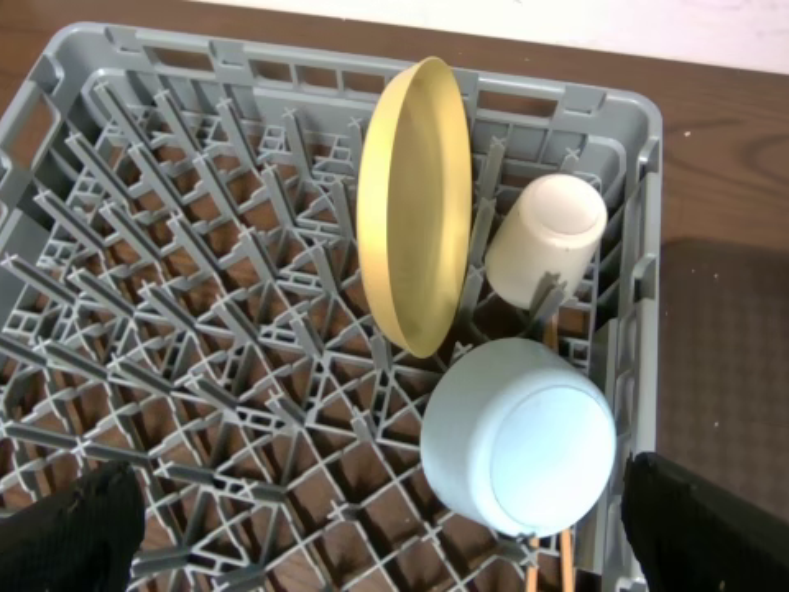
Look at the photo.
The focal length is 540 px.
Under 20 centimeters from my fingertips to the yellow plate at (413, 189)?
No

